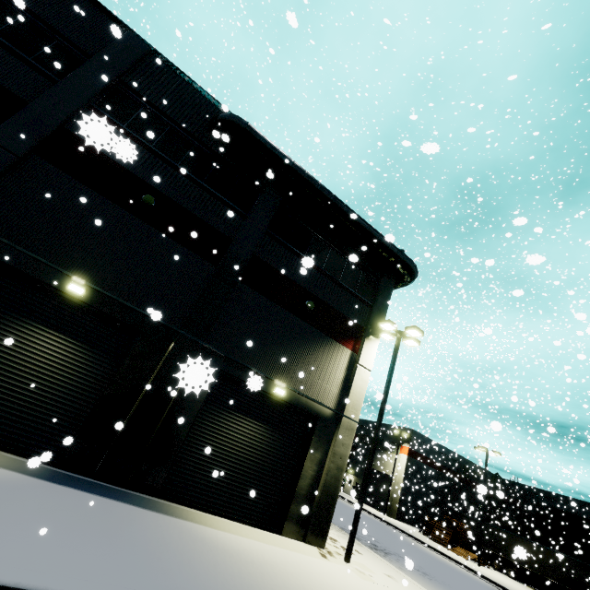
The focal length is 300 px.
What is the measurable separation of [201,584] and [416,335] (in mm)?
12429

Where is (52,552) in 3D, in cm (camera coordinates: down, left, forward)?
(425, 401, 487)

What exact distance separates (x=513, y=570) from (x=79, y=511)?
39480 millimetres

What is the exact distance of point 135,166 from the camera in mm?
11391

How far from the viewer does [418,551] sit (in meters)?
22.2

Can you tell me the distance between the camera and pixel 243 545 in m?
8.59

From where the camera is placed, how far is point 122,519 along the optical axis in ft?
23.0

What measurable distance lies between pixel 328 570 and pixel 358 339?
887cm

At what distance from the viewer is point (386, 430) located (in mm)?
44281

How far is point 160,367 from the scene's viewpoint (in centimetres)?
1012

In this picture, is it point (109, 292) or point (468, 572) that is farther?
point (468, 572)

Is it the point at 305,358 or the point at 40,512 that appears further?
the point at 305,358

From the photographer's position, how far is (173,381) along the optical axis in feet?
33.6

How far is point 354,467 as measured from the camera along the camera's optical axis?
45594 mm

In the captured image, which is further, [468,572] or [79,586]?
[468,572]

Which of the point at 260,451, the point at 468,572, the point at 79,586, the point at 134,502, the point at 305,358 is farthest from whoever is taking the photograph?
the point at 468,572

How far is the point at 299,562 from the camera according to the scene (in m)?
9.08

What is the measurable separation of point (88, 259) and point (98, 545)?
8039mm

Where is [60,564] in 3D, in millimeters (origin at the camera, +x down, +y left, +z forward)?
(4285, 3728, 4688)

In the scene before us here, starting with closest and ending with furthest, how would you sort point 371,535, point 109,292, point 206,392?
1. point 109,292
2. point 206,392
3. point 371,535

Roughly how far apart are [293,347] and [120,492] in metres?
7.57

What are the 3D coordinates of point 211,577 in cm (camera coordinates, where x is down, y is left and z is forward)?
(591, 175, 617)

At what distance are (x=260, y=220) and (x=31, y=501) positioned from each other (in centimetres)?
1129
